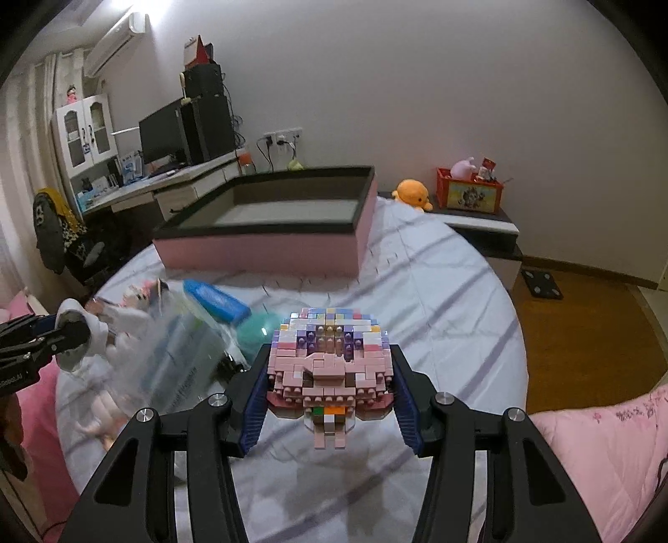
Need depth of the spot at pixel x=155, y=449 from the camera. (in mm)
50 millimetres.
Between the spot at pixel x=271, y=247 and the spot at pixel x=233, y=167, how far is it in mm?
1281 millimetres.
Length of the straight line joining the spot at pixel x=482, y=156 and the spot at pixel x=285, y=290 in mm?
1377 millimetres.
Estimate the camera's range to the spot at pixel x=271, y=247. (in mm)
254 millimetres.
